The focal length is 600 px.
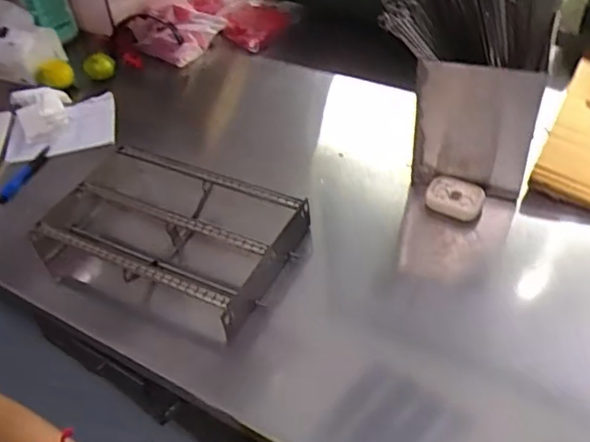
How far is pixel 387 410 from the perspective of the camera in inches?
45.89

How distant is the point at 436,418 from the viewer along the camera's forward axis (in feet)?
3.711

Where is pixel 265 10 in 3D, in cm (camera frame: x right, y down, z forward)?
(-5.9, -42.2, 120.6)

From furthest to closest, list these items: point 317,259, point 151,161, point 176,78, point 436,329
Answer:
1. point 436,329
2. point 176,78
3. point 317,259
4. point 151,161

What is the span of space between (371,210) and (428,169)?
0.120 m

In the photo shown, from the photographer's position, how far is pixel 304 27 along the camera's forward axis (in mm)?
1085

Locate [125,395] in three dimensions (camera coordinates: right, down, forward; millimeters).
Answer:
(-268, 277, 950)

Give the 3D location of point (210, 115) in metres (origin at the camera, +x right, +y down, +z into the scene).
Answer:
(-0.166, -0.207, 1.177)

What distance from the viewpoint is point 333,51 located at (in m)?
1.038

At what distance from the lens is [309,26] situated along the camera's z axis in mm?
1067

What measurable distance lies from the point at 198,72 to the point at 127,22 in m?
0.178

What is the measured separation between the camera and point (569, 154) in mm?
851

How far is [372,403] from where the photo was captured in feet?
3.861

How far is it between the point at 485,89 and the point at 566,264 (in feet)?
2.857

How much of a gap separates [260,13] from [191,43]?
6.12 inches

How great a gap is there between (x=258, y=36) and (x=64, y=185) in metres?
0.481

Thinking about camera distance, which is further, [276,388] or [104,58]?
[276,388]

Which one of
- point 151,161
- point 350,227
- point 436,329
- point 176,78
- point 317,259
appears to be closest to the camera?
point 151,161

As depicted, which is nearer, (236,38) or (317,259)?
(317,259)

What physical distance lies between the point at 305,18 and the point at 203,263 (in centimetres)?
52.0

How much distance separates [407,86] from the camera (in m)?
1.014

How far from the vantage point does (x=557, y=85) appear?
100.0 centimetres

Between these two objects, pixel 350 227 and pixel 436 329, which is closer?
pixel 350 227
